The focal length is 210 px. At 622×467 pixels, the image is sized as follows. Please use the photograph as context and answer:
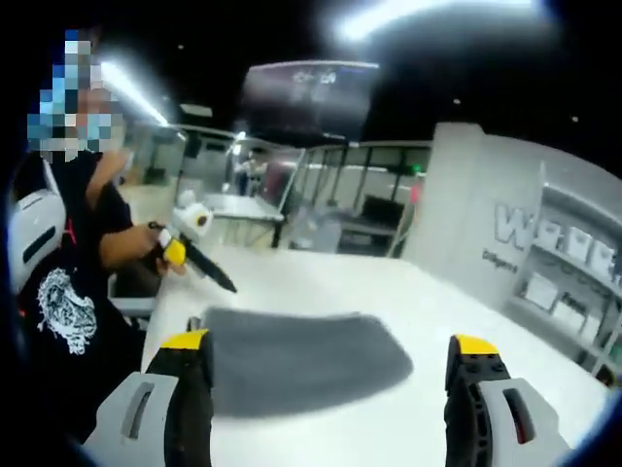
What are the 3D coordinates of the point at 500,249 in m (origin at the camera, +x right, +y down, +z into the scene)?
(2.107, 0.088, 1.811)

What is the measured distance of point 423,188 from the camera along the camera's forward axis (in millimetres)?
2570

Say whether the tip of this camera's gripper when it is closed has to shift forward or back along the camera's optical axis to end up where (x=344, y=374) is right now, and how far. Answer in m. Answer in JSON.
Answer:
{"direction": "forward", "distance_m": 0.136}

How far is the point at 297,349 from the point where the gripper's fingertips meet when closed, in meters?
0.20

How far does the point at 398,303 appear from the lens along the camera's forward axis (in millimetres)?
605

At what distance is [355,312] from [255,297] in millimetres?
245

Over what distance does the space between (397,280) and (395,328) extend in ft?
1.21

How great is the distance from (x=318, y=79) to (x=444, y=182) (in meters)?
2.36

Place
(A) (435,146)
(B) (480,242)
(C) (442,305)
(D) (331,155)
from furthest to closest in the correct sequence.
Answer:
(D) (331,155) → (A) (435,146) → (B) (480,242) → (C) (442,305)

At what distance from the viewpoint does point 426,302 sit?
2.164 ft

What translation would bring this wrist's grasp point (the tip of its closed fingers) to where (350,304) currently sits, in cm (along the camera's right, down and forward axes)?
(5.8, 10.9, 40.4)

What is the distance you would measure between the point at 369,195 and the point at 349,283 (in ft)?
12.38

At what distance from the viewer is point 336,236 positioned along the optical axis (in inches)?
93.44

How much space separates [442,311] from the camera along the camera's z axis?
0.61 meters

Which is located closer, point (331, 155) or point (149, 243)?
point (149, 243)

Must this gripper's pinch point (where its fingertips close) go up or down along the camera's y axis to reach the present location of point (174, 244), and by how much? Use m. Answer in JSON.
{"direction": "up", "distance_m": 0.052}

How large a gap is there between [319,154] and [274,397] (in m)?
6.29

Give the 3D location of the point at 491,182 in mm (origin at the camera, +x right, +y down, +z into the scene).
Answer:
(2117, -759, 1902)

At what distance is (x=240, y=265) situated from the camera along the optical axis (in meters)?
0.57

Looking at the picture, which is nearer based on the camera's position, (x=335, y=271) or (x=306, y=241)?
(x=335, y=271)

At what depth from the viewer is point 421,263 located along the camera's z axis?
2546mm

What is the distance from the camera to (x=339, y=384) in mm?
243

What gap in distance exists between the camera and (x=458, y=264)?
2263 millimetres

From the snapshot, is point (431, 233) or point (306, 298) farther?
point (431, 233)

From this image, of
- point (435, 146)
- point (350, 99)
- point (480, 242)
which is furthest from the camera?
point (435, 146)

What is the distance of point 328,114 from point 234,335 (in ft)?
2.24

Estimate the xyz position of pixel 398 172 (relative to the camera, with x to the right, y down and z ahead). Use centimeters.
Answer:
(145.4, -135.5, 368.6)
